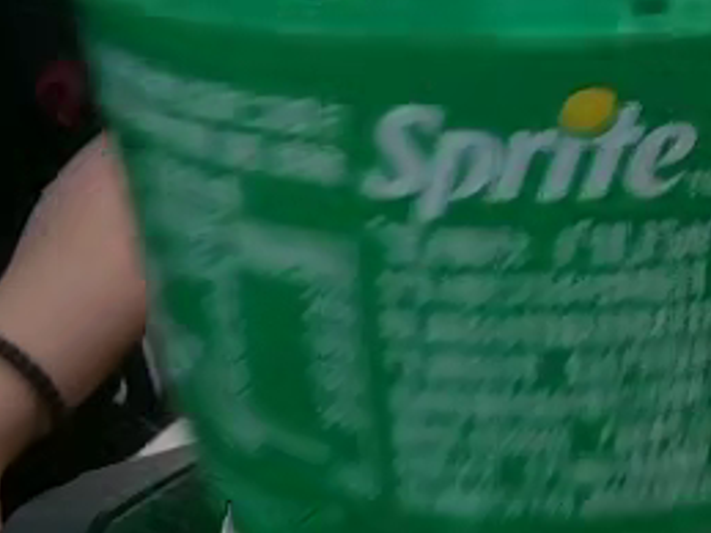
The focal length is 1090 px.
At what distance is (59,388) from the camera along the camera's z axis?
45.7cm

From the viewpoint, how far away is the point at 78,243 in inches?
19.44

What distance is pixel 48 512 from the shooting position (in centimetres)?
7.9

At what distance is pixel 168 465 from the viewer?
0.088 meters
